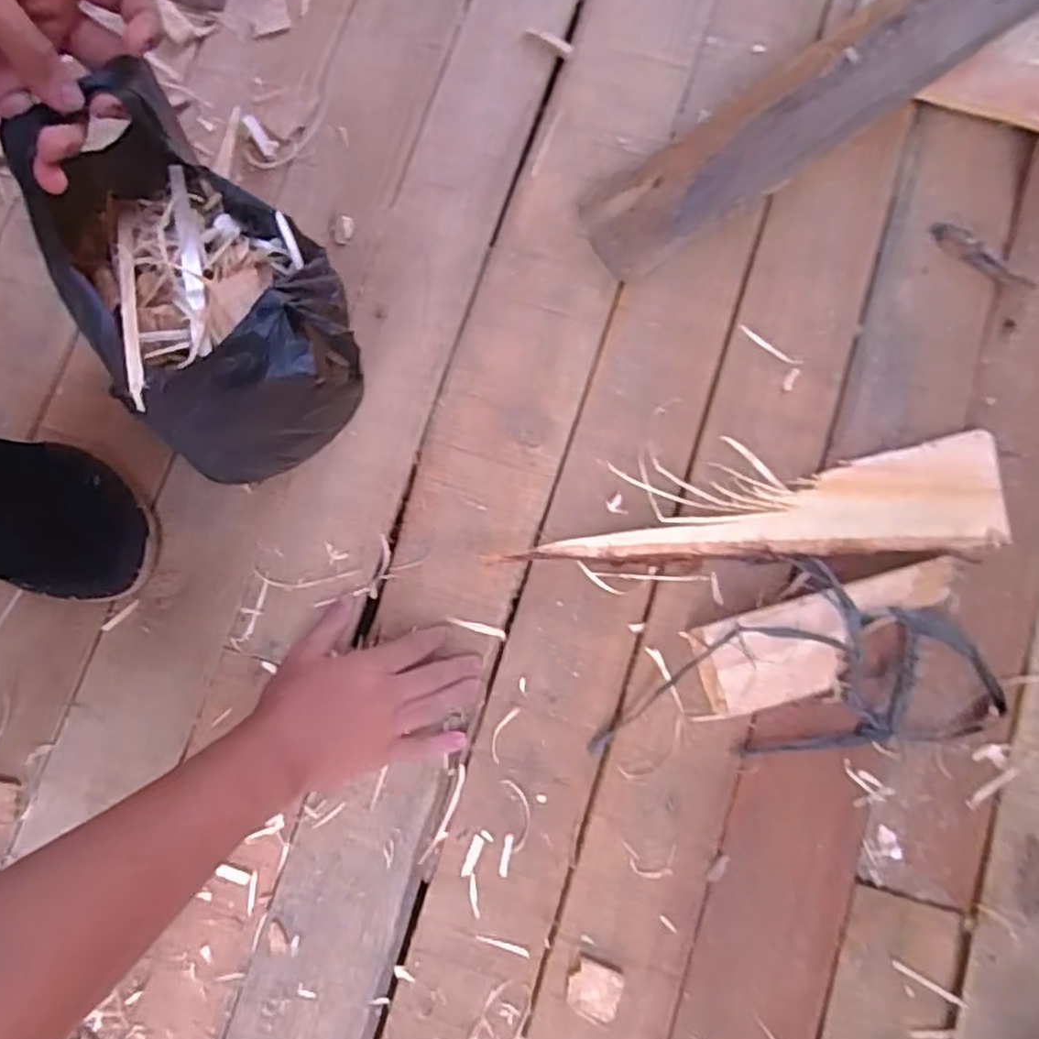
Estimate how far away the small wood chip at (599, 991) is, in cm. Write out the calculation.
Edges: (604, 964), (583, 1018)
True size ≈ 3.8 cm
Size in pixels = √((604 - 583)² + (1018 - 964)²) = 58 px
Focal length ≈ 720 px
Distance from the camera = focal length · true size / size in pixels = 720 · 3.8 / 58 = 47.2 cm
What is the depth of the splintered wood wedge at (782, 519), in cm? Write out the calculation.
Edges: (503, 561), (999, 461)
True size ≈ 35.7 cm
Size in pixels = √((999 - 503)² + (561 - 461)²) = 506 px
Distance from the camera = focal length · true size / size in pixels = 720 · 35.7 / 506 = 50.8 cm
